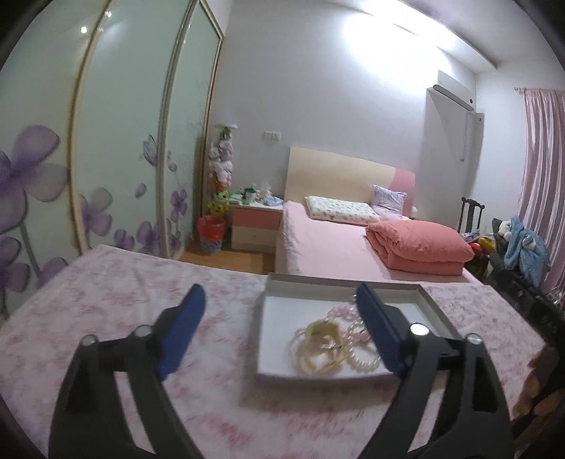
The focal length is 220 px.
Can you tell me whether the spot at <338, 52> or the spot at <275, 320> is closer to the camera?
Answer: The spot at <275, 320> sits closer.
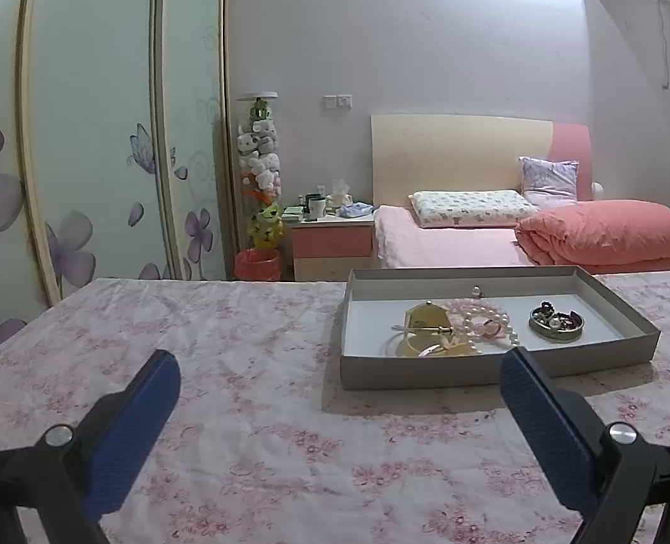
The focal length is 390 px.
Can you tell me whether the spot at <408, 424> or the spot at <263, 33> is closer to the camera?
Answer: The spot at <408, 424> sits closer.
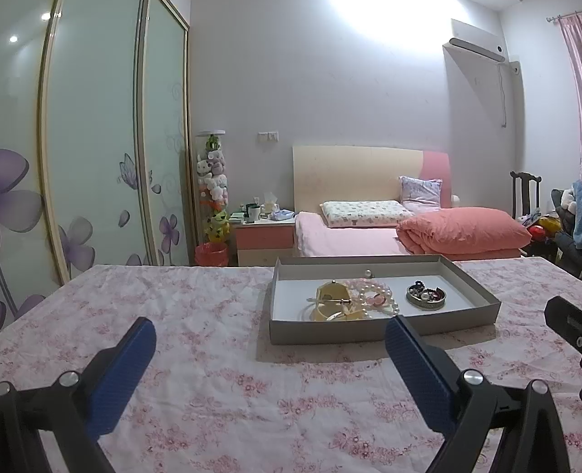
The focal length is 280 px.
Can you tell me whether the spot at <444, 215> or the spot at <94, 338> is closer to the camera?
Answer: The spot at <94, 338> sits closer.
